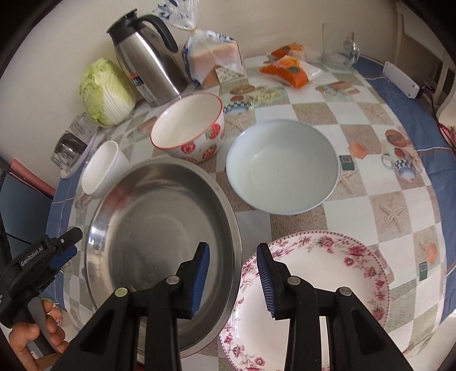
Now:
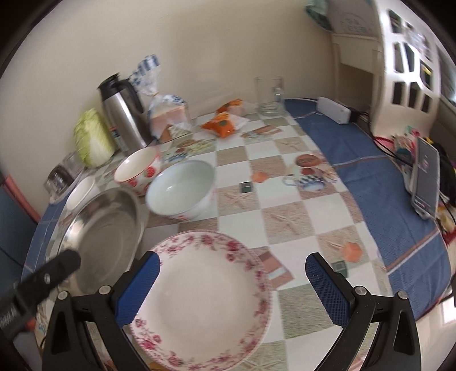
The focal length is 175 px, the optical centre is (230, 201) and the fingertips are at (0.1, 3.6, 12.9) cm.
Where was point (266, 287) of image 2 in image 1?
[387, 297]
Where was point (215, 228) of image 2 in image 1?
[322, 219]
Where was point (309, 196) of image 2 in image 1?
[405, 186]
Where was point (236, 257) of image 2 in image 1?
[355, 262]
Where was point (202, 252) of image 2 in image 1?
[316, 255]
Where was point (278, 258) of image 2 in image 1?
[384, 258]
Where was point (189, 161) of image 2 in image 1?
[278, 120]
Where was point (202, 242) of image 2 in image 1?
[318, 244]
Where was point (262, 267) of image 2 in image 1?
[387, 278]
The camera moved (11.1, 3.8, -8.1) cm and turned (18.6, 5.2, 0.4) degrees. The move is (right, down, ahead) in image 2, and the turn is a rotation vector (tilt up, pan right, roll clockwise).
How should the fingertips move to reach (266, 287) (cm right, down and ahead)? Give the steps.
In image 1: (387, 297)
Lens distortion: too large to triangulate
Estimated depth ≈ 15.9 cm
Right of the camera ≈ 3.6 cm
Down from the camera ≈ 8.7 cm
From the fingertips = (right, down, depth) − fingertips = (3.6, 8.7, 15.9) − (0.1, 3.6, 12.9) = (3.5, 5.1, 3.0) cm
If I closed now, would that point be between the fingertips? no
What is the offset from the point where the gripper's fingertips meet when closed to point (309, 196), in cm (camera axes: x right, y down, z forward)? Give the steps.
In image 1: (405, 186)
Lens distortion: too large to triangulate
Estimated depth ≈ 25.4 cm
Right of the camera ≈ 12.2 cm
Down from the camera ≈ -0.7 cm
From the fingertips = (right, down, depth) − fingertips = (12.2, -0.7, 25.4) − (0.1, 3.6, 12.9) = (12.1, -4.3, 12.5) cm
If I closed now, would that point be between the fingertips? no
